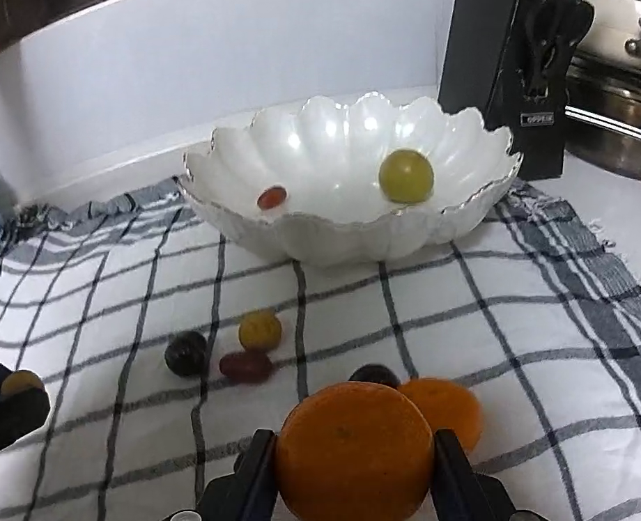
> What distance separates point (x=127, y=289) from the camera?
~0.340 metres
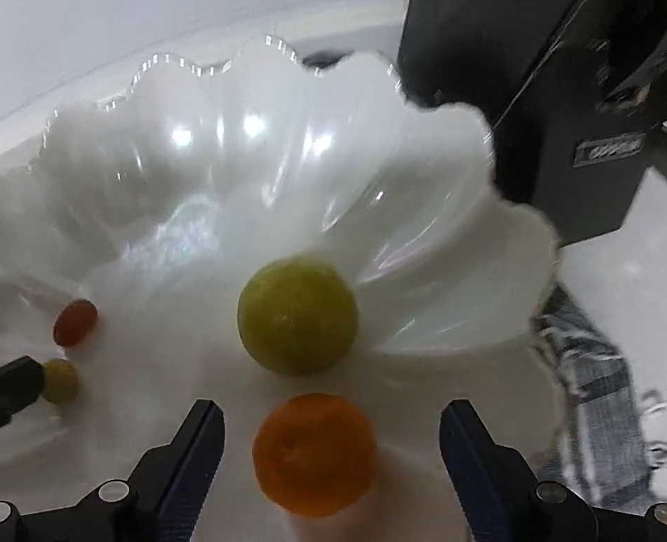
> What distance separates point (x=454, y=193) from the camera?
~0.172 metres
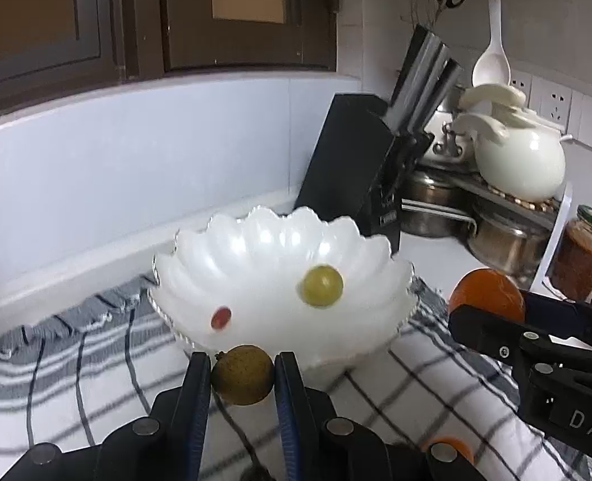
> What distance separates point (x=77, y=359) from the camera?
~0.298 metres
